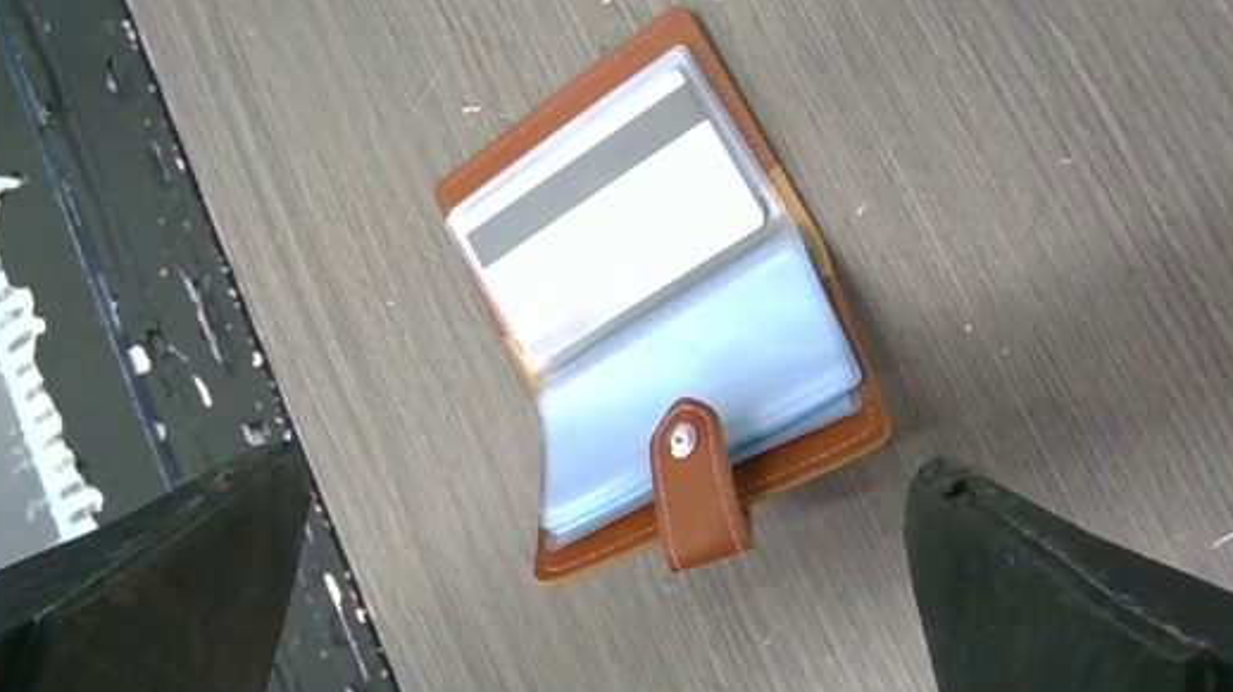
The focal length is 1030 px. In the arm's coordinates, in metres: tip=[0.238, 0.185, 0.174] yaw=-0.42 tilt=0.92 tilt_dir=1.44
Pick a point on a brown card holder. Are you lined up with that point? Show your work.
Brown card holder: at (705, 488)
Where the gripper would land if lowered vertically: (771, 420)
Offset right in the image ≈ -0.012 m
Offset up in the image ≈ -0.016 m
Image right, in the arm's axes = (cos(yaw), sin(yaw)) = (cos(-0.42), sin(-0.42)) = (0.913, -0.408)
Image up, in the arm's axes = (-sin(yaw), cos(yaw)) = (0.408, 0.913)
Move = offset right × image right + offset up × image up = -0.012 × (0.913, -0.408) + (-0.016) × (0.408, 0.913) = (-0.017, -0.010) m
Goal = tip + move = (0.238, 0.185) + (-0.017, -0.010) = (0.221, 0.175) m
Length of the move = √((-0.017)² + (-0.010)²) = 0.01972 m
Lined up (within 0.02 m)? 0.01972 < 0.02, so yes
